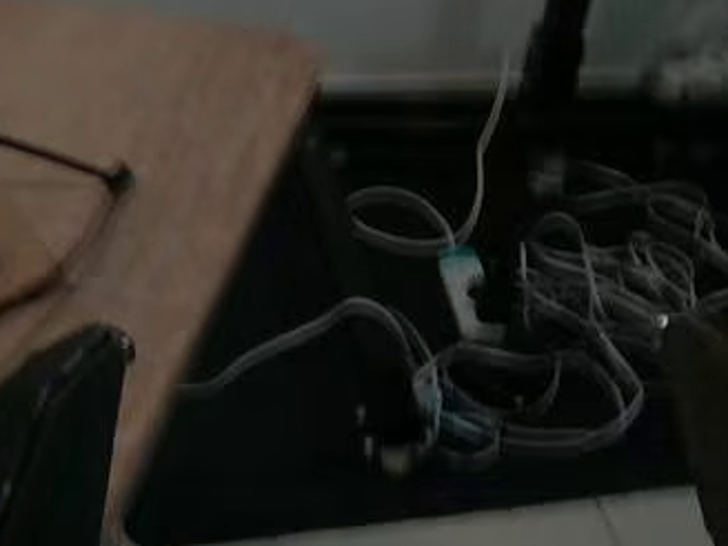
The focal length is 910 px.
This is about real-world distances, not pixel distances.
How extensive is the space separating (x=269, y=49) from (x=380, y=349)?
71.3cm

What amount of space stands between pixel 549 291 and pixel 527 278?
37 mm

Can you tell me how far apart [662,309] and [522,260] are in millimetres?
208

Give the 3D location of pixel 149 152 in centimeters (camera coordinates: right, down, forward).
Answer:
(-7.7, -4.3, 31.8)

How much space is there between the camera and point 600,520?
106.4 cm

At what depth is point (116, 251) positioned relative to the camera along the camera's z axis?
28.0 cm

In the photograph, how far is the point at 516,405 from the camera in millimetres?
1168

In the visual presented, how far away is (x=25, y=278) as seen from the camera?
266 mm

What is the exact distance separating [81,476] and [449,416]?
1066 mm

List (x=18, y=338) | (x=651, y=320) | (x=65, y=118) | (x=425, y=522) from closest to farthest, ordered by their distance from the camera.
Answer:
(x=18, y=338), (x=65, y=118), (x=425, y=522), (x=651, y=320)

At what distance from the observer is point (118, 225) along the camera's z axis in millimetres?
290

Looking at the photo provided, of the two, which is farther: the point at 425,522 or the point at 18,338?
the point at 425,522

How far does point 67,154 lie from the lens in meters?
0.314

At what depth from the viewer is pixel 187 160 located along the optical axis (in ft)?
1.040

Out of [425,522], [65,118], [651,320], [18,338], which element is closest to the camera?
[18,338]

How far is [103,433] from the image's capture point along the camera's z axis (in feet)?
0.320

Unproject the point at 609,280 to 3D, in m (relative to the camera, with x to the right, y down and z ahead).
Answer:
(0.362, 0.011, 1.368)

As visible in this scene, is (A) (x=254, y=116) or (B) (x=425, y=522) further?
(B) (x=425, y=522)

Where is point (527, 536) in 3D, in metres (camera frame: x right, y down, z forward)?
(0.179, 0.292, 1.037)

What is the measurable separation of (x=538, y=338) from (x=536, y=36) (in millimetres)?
525

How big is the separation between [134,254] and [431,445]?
0.845 m

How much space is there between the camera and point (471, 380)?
46.72 inches

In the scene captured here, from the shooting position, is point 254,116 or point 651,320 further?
point 651,320
